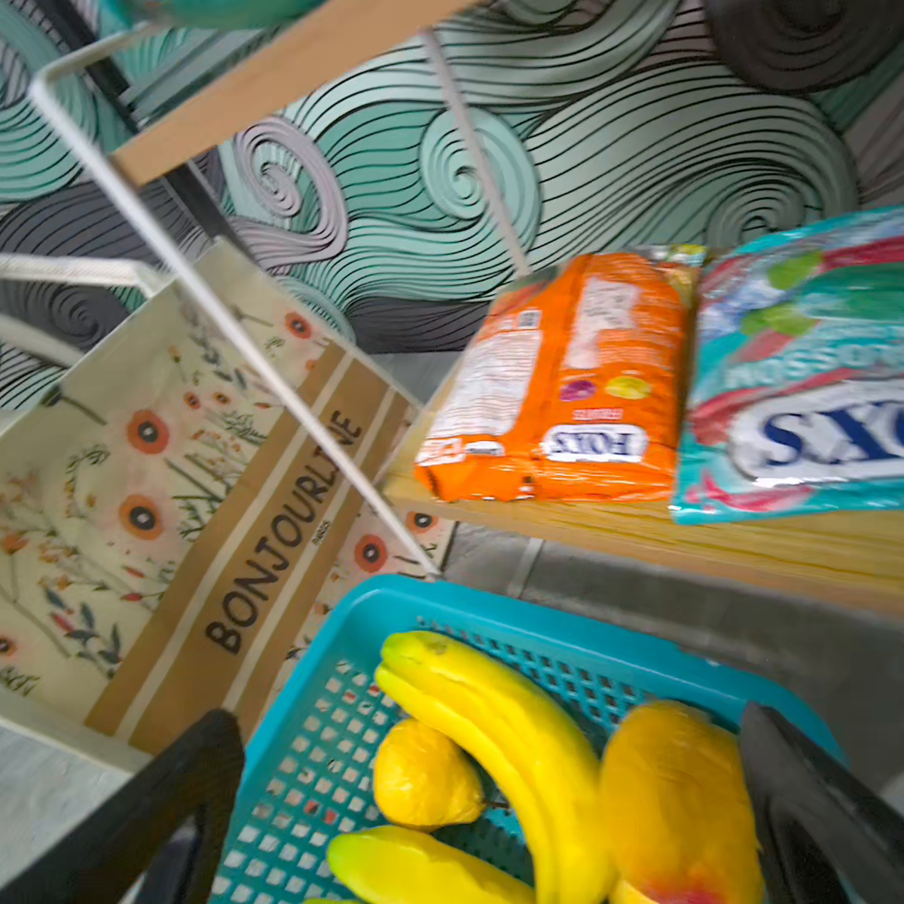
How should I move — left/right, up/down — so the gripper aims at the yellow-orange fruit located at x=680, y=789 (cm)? Shift it 7.1 cm to the right and 9.5 cm down.
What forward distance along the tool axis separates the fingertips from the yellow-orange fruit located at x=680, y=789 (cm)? Around 4.7 cm forward.
